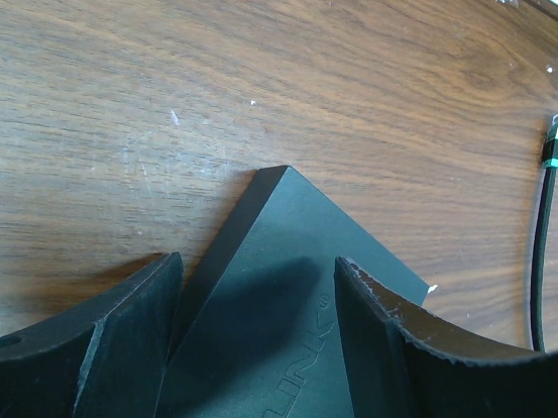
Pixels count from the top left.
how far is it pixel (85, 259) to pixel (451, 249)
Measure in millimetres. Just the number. 201
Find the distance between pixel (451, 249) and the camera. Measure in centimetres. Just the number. 23.9
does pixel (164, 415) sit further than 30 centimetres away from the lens nope
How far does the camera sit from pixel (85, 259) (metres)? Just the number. 0.138
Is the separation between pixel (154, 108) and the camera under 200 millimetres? yep
